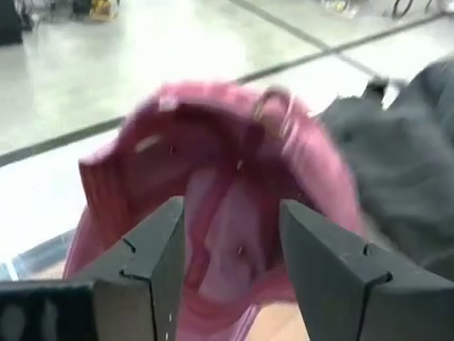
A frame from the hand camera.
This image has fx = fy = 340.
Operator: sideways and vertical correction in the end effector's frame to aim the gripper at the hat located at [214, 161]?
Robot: 0.2 in left / 1.6 in down.
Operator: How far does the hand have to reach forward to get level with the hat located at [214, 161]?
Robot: 5.9 in.
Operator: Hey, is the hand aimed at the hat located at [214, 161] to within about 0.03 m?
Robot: Nope.
